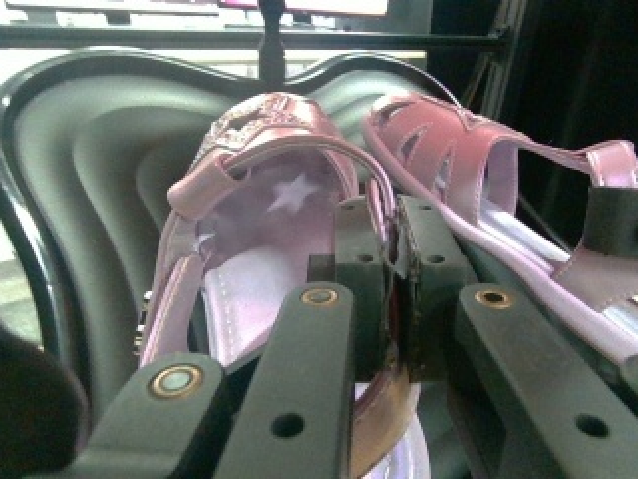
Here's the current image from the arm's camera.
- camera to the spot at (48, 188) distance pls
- approx. 19.2cm
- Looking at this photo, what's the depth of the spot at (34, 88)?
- approx. 21.7cm
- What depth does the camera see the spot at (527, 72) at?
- approx. 118.9cm
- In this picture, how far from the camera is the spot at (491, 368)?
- approx. 6.2cm
